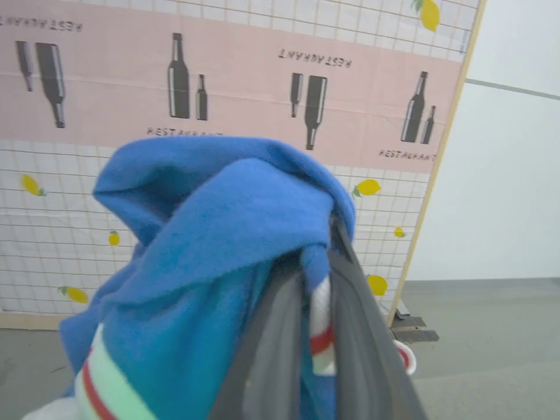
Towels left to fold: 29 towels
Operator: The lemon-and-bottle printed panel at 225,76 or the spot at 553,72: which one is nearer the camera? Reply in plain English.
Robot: When the lemon-and-bottle printed panel at 225,76 and the spot at 553,72 are compared by distance to the camera, the closer is the lemon-and-bottle printed panel at 225,76.
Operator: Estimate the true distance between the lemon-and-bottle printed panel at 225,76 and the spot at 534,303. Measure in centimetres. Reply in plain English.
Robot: The straight-line distance between the lemon-and-bottle printed panel at 225,76 and the spot at 534,303 is 163.6 centimeters.
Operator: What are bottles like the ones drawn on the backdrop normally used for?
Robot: They are normally used for storing and pouring drinks or other liquids.
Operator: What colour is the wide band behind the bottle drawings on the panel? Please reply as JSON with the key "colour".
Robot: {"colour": "pink"}
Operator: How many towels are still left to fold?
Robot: 29 towels
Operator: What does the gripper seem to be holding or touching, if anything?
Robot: a blue cloth
